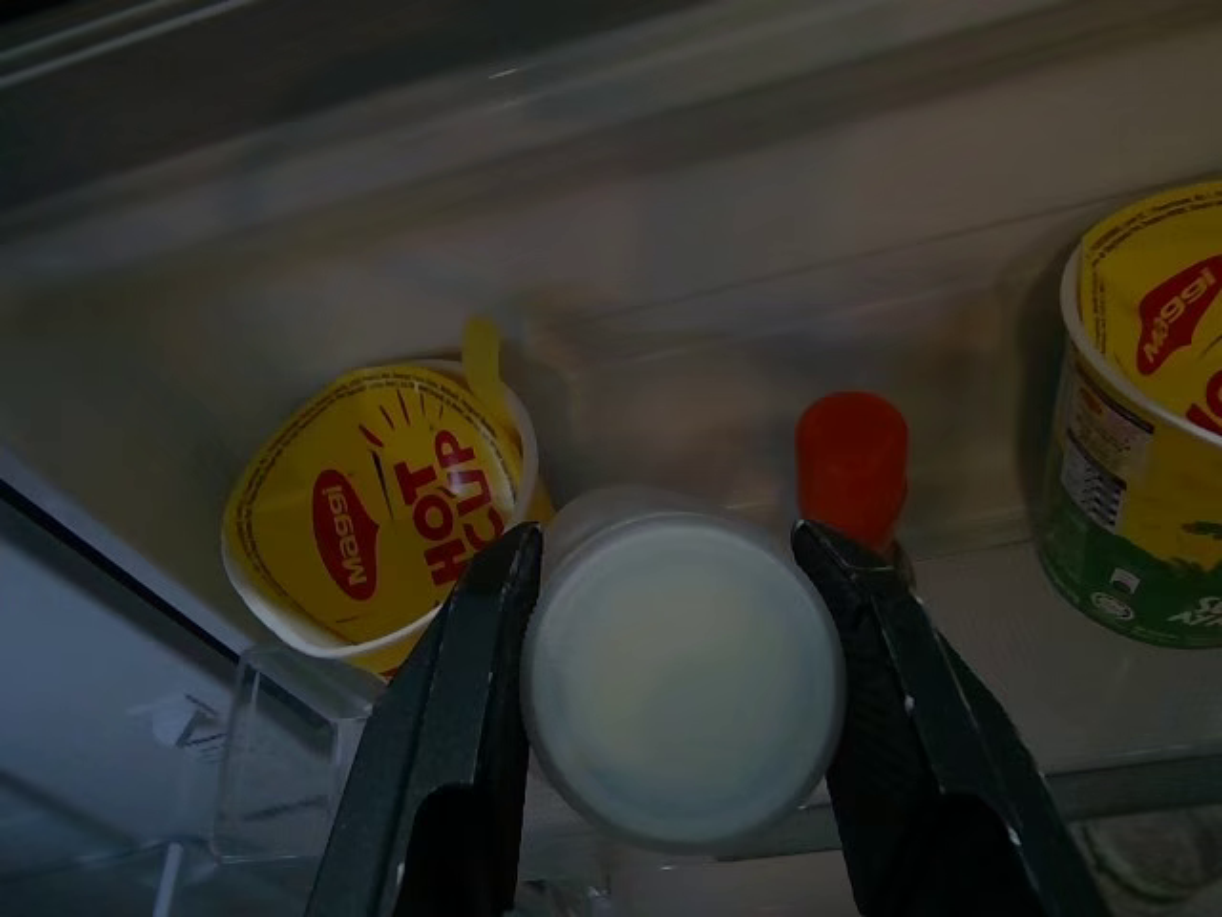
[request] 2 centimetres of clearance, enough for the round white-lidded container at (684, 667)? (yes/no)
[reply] No.
